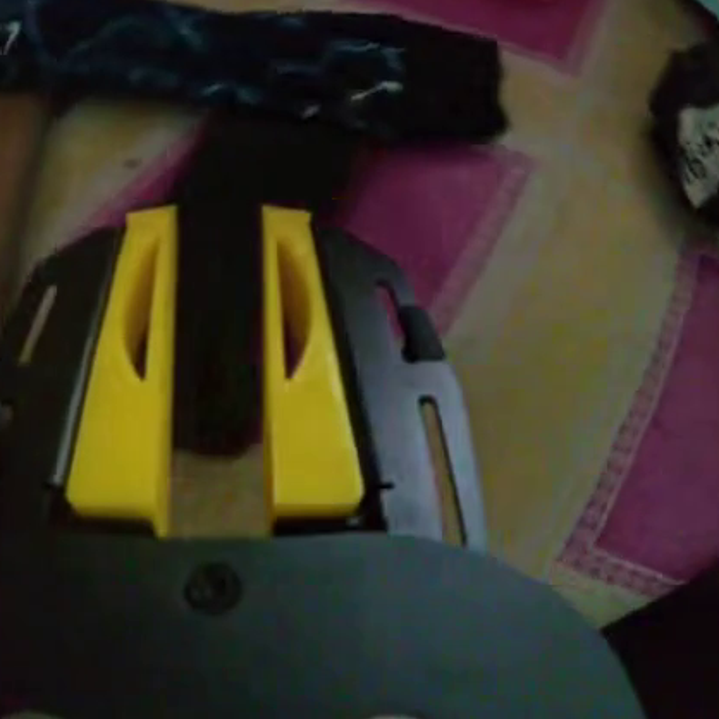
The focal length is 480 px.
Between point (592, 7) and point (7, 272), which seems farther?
point (592, 7)

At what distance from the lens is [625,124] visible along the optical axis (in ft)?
1.197

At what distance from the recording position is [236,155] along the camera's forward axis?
0.986 feet

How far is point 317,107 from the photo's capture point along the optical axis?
30.7 cm

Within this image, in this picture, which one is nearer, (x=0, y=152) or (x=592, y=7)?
(x=0, y=152)

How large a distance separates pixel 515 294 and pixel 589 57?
0.932 feet

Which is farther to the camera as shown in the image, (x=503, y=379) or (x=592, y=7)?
(x=592, y=7)

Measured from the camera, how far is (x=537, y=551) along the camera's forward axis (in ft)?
0.845

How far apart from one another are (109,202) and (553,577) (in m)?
0.367

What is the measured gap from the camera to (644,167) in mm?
349

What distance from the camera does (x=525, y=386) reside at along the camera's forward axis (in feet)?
0.927

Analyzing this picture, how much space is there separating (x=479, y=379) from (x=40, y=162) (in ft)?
1.138

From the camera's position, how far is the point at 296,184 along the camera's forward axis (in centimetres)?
29.3

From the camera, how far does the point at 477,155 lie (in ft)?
1.079

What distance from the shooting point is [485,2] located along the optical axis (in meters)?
0.408

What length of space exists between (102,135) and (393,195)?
23.9cm

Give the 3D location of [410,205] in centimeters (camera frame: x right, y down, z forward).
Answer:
(3.6, -9.8, 31.3)

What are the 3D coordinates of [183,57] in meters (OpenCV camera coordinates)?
(-0.132, -0.235, 0.312)

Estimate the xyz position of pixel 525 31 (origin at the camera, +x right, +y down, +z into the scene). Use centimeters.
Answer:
(18.1, -29.6, 39.5)

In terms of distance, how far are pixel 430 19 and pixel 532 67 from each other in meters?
0.109

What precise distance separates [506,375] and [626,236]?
145mm
